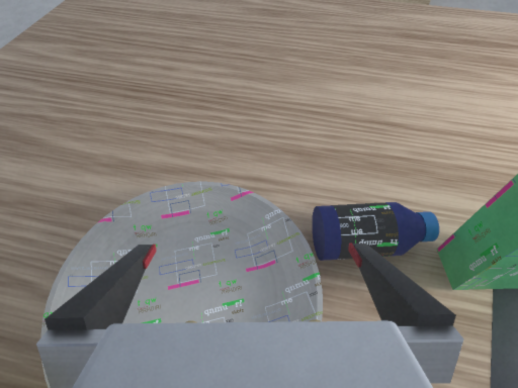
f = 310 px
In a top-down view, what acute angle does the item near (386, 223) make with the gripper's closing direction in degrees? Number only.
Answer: 3
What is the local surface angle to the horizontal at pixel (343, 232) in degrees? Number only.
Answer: 30
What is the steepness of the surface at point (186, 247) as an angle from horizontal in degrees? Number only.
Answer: 0
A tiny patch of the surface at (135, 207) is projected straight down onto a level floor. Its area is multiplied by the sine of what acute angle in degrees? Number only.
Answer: 56
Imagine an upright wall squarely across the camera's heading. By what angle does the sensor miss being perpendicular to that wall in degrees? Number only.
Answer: 36
